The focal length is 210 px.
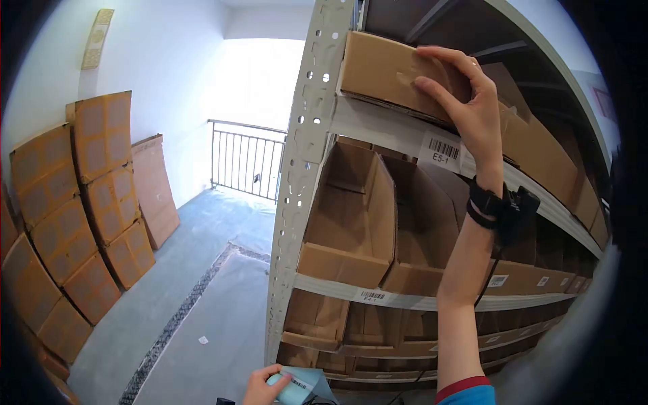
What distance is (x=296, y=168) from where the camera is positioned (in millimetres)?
283

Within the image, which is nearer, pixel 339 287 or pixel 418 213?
pixel 339 287

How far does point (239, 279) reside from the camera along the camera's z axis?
177.1 cm

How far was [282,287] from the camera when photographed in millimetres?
395

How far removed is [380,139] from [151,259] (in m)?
2.30

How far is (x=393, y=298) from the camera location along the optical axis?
0.36 m

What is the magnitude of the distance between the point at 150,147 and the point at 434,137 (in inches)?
92.92

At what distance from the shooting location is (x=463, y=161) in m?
0.23

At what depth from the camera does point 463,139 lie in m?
0.16

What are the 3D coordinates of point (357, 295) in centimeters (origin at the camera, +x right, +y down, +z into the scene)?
(9.4, 19.1, 36.9)

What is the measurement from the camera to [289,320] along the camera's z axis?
0.58 metres

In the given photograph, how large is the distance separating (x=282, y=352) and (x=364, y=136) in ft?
3.08

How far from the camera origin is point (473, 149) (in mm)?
160

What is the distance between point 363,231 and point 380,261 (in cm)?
20.4

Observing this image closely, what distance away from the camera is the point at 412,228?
607mm

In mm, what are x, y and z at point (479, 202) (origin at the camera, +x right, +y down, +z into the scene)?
(193, 5, 178)

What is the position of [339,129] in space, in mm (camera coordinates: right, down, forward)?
(38, -86, 248)

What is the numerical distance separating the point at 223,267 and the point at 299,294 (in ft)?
5.21

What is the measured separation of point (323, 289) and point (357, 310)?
0.34 metres
